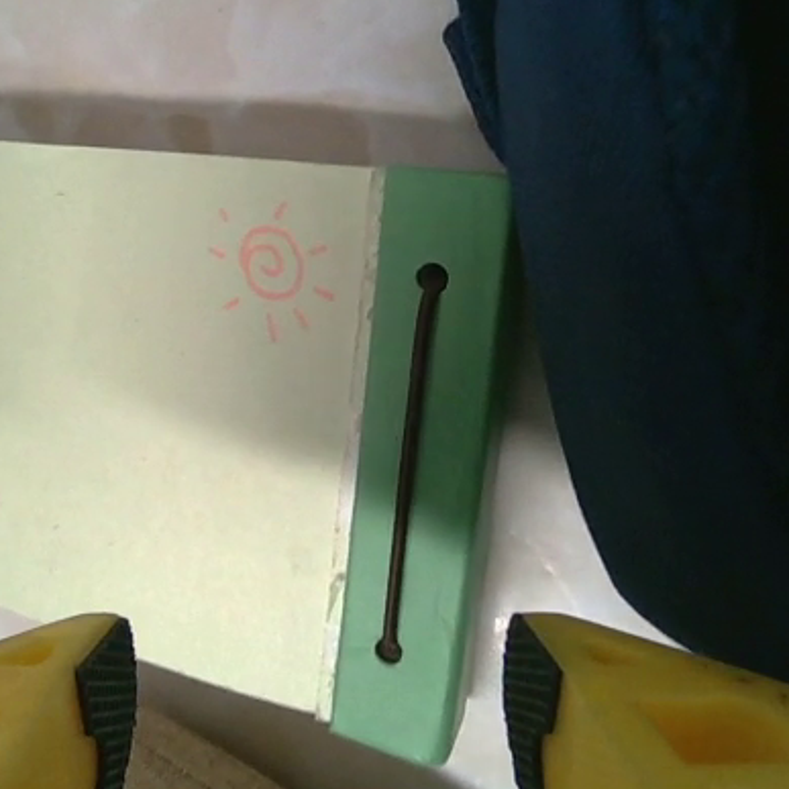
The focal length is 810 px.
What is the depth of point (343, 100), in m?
0.134
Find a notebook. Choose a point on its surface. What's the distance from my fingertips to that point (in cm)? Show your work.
Where the fingertips would meet: at (321, 654), depth: about 9.3 cm
Notebook: at (174, 392), depth: about 13.7 cm
Ahead = object depth - fingertip depth = 13.7 - 9.3 = 4.4 cm
Right of the fingertips: about -2.5 cm
Down from the fingertips: about -2.8 cm
Straight-line distance = sqrt(ahead^2 + right^2 + down^2) = sqrt(4.4^2 + (-2.5)^2 + (-2.8)^2) = 5.8 cm
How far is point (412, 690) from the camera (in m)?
0.124
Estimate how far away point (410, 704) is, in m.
0.125
